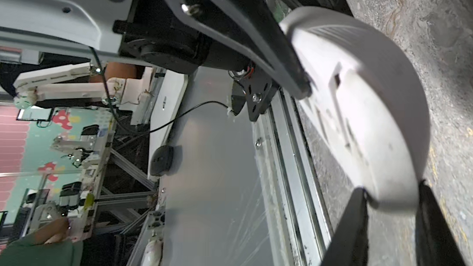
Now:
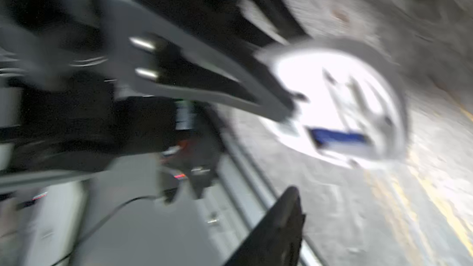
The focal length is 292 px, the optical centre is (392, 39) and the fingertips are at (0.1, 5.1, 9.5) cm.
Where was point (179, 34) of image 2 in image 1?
out of view
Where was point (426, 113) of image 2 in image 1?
[458, 127]
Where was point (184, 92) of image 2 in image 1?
[217, 34]
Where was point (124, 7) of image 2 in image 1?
out of view
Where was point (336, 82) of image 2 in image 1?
[336, 84]
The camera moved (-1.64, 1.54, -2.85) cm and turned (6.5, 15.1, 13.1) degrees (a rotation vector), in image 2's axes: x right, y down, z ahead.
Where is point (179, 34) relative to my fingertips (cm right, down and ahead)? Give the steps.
Same point in image 1: out of view, so can't triangulate
Depth by eye ≈ 11.0 cm
Right of the camera = (x − centre x) × depth ÷ focal length = (179 − 392) × 11.0 ÷ 292 = -8.0 cm
Down from the camera = (y − centre y) × depth ÷ focal length = (34 − 39) × 11.0 ÷ 292 = -0.2 cm
Offset = (right, down, depth) − fingertips = (-8.0, -0.2, 11.0) − (0.1, 5.1, 9.5) = (-8.1, -5.3, 1.5) cm
Between the fingers? no
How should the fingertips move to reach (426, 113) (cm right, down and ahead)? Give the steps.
Same point in image 1: (458, 127)
Lens distortion: small
Corrected for the turn = (458, 127) rotated by (-6.5, -15.1, -13.1) degrees = (404, 152)
Shift in y = 152 − 113 = 39 px
Pixels from centre = 152 − 39 = 113 px
Depth = (focal length × move down − pixels from centre × move ahead) ÷ shift = (292 × 1.54 − 113 × (-2.85)) ÷ 39 = (449.68 − (-322.05)) ÷ 39 = 771.73 ÷ 39 = 19.8 cm
Right of the camera ≈ 2.3 cm
Down from the camera ≈ 4.7 cm
Offset = (right, down, depth) − fingertips = (2.3, 4.7, 19.8) − (0.1, 5.1, 9.5) = (2.2, -0.4, 10.3) cm
Between the fingers? no
